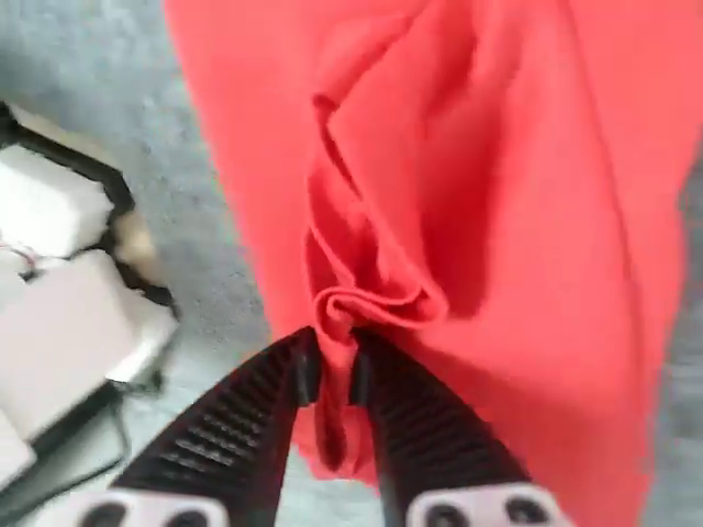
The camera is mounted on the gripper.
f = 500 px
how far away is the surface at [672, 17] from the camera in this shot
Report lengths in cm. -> The distance from the camera to the surface at [672, 17] is 9.3 centimeters.
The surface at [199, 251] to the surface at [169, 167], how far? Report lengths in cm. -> The distance of the surface at [199, 251] from the surface at [169, 167] is about 3.4 centimeters.
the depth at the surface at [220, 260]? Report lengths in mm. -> The surface at [220, 260] sits 188 millimeters from the camera.
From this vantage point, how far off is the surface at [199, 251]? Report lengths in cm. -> Looking through the camera, the surface at [199, 251] is about 19.1 centimeters away.
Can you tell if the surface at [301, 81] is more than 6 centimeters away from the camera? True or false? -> true
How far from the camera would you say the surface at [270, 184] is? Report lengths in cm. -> Along the camera's viewing axis, the surface at [270, 184] is 14.5 centimeters out.
